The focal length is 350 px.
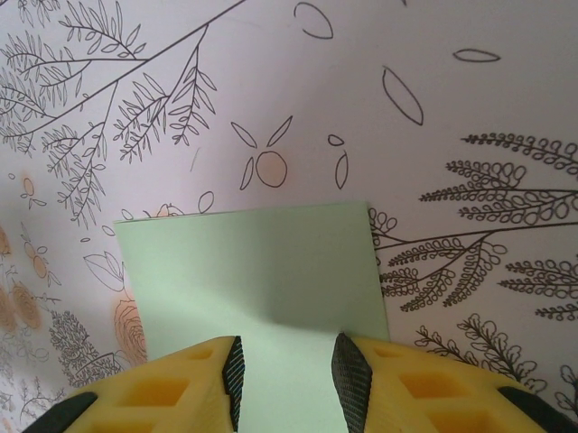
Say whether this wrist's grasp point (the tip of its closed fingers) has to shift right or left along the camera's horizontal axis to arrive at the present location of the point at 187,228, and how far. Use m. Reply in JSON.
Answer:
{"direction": "left", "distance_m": 0.034}

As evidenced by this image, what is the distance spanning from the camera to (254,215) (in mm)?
95

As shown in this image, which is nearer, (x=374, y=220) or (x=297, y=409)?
(x=374, y=220)

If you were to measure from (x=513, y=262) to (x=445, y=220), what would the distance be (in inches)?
0.56

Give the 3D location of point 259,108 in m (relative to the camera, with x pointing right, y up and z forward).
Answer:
(-0.008, 0.026, 0.085)

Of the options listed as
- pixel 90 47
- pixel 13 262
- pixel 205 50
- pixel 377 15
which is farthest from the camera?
pixel 13 262

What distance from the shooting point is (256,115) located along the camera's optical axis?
86 mm

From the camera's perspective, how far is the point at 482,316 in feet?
0.23

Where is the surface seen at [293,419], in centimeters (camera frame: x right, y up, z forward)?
(0.1, -6.3, 10.8)

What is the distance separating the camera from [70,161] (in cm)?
13.4

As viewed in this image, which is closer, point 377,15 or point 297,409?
point 377,15

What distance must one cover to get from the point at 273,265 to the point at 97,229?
0.268 feet

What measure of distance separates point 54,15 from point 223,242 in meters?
0.10

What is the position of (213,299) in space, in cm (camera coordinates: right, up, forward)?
(-2.5, -2.6, 11.2)

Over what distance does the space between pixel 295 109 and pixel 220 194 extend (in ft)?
0.11

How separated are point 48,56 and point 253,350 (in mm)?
124

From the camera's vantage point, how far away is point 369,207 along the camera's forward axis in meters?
0.08

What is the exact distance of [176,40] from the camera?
9.3cm

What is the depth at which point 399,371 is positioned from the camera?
0.07 meters

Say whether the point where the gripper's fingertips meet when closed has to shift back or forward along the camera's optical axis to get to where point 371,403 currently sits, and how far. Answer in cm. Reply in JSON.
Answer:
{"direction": "back", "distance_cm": 2.2}

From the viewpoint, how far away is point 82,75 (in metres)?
0.12

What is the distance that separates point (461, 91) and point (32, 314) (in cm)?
23.3

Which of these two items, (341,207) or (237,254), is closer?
(341,207)

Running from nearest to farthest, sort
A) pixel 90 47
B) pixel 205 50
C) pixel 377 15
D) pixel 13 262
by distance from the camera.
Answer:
1. pixel 377 15
2. pixel 205 50
3. pixel 90 47
4. pixel 13 262

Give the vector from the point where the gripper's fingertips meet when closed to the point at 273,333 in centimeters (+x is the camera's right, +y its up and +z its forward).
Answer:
(-0.7, 0.1, 0.9)

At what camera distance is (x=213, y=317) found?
0.12 metres

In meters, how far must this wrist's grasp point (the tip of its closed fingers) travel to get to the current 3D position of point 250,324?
0.02
